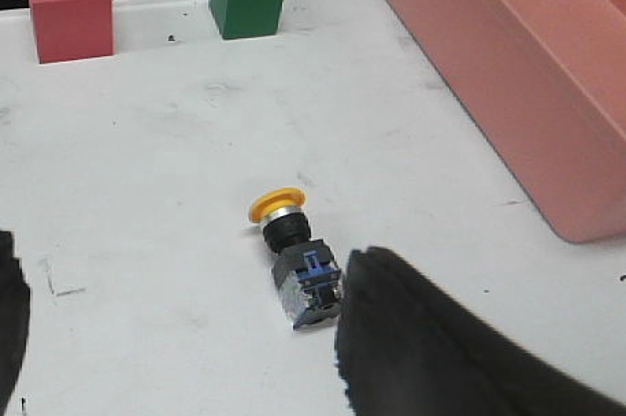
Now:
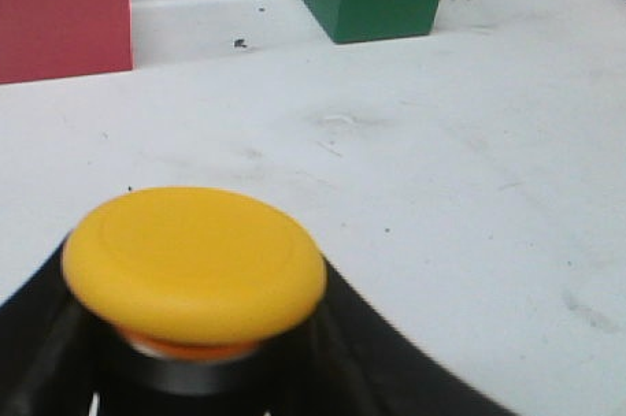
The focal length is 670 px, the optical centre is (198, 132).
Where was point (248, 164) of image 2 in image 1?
[171, 111]
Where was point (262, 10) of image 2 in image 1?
[185, 14]
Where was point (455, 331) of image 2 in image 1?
[248, 186]
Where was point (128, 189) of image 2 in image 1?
[114, 123]
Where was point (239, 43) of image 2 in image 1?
[170, 38]
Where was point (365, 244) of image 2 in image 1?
[219, 150]
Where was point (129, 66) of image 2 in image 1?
[111, 53]
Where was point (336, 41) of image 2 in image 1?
[224, 38]
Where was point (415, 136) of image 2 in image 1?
[254, 96]
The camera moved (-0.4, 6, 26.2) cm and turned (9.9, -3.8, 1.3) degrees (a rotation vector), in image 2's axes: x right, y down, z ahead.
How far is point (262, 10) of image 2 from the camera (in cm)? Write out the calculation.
Same point in image 1: (185, 14)
Lens distortion: small
Corrected for the turn = (185, 14) rotated by (-9.9, 3.8, -1.3) degrees = (228, 131)
Shift in y = 131 − 10 = 121 px
Pixels from centre = 131 − 132 = -1 px
Depth = (focal length × move down − pixels from centre × move ahead) ÷ shift = (670 × 6 − (-1) × 26.2) ÷ 121 = (4020 − (-26.2)) ÷ 121 = 4046.2 ÷ 121 = 33.4 cm
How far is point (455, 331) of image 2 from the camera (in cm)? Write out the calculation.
Same point in image 1: (248, 186)
Lens distortion: small
Corrected for the turn = (248, 186) rotated by (-9.9, 3.8, -1.3) degrees = (298, 305)
Shift in x = 298 − 455 = -157 px
Pixels from centre = 298 − 198 = 100 px
Depth = (focal length × move right − pixels from centre × move ahead) ÷ shift = (670 × (-0.4) − 100 × 26.2) ÷ (-157) = (-268 − 2620) ÷ (-157) = -2888 ÷ (-157) = 18.4 cm
